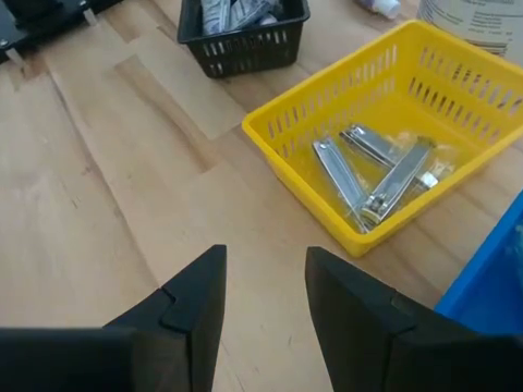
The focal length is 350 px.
How far forward along the tool axis does the yellow tray located at 503,103 sit relative to the gripper's fingertips, in inches? Answer in JSON.
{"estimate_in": 5.3}
Tell me the horizontal and vertical moves to align the end effector with the yellow tray located at 503,103. Answer in inches. Answer in JSON. Use signs: + is left and down.
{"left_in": -6.2, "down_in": -1.3}
